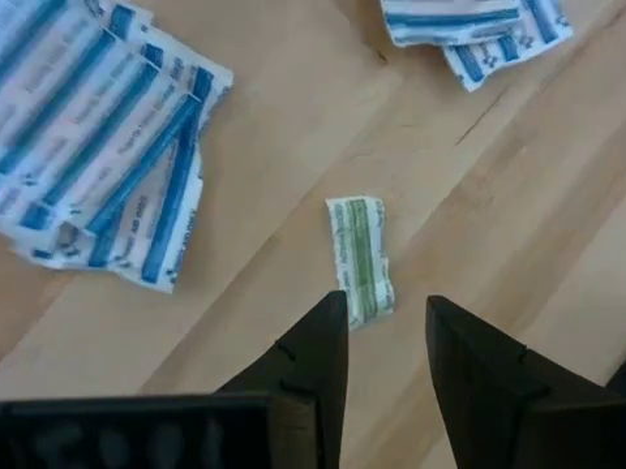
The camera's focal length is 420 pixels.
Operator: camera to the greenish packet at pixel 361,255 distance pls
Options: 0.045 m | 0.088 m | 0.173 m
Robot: 0.173 m
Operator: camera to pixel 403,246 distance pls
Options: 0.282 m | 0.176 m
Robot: 0.176 m
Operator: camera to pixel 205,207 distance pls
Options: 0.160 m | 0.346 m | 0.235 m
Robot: 0.160 m
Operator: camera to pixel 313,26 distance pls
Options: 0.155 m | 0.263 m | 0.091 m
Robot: 0.155 m
